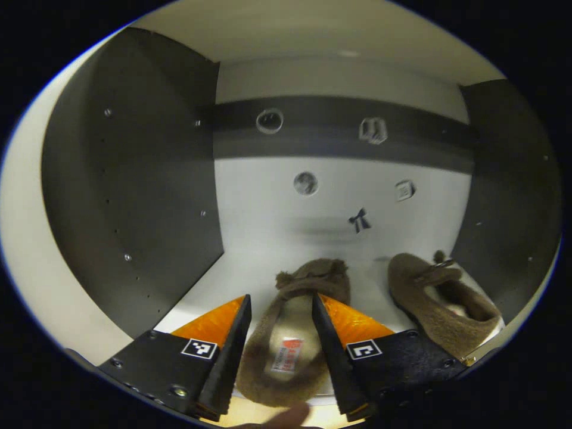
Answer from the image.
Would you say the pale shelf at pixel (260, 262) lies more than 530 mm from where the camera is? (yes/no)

no

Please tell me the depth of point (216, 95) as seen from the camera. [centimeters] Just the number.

27.4

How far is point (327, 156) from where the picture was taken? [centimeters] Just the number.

29.2

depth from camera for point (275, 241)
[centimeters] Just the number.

37.9

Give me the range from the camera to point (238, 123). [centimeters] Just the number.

29.3

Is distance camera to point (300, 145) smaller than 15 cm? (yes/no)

no

